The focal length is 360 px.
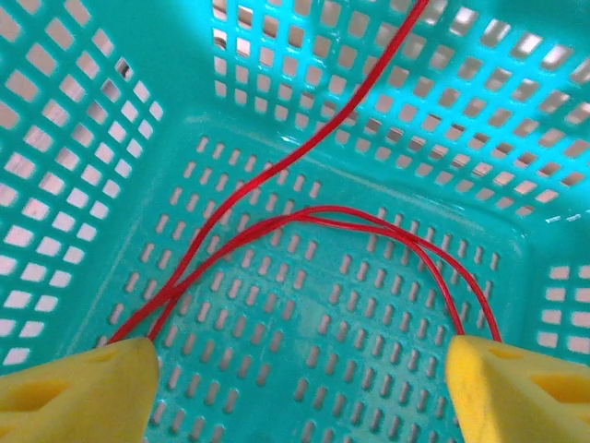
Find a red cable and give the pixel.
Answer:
[304,217]

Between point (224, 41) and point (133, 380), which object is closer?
point (133, 380)

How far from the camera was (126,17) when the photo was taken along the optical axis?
0.132 metres

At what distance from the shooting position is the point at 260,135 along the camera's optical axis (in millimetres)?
184

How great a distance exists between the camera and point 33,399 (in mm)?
72

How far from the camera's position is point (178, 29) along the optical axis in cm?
15.0

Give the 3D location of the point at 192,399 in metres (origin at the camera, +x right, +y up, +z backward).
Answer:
(-0.044, -0.076, -0.154)

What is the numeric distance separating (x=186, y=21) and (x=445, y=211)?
0.147m

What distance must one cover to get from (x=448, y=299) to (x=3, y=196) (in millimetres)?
182

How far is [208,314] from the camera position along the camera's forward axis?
0.535ft

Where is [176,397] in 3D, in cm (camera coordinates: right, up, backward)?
(-5.1, -7.5, -15.4)

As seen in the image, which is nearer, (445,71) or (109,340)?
(445,71)

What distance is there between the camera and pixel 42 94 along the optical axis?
0.117 m

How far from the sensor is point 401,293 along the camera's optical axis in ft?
0.565

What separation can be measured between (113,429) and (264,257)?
0.338 ft

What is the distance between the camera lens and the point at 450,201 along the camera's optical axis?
180mm

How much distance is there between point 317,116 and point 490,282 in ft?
0.384
